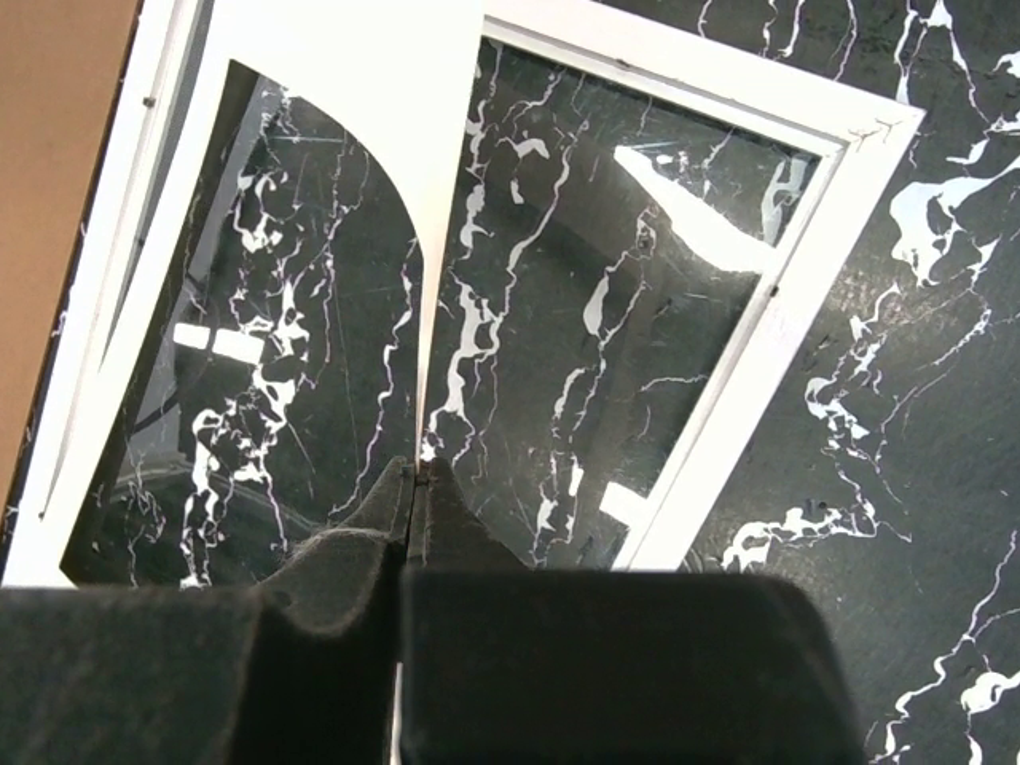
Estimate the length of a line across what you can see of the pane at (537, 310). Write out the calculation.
Physical size ≈ 13.0 cm
Edges: (443, 276), (709, 373)
Apparent size = √((709 - 443)² + (373 - 276)²) = 283 px
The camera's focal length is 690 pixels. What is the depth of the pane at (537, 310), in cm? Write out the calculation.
Depth = focal length × physical size / apparent size = 690 × 13.0 / 283 = 31.7 cm
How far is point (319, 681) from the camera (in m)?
0.048
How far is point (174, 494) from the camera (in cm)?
40.6
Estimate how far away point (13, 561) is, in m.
0.424
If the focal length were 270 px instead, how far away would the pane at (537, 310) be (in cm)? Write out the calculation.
Depth = focal length × physical size / apparent size = 270 × 13.0 / 283 = 12.4 cm
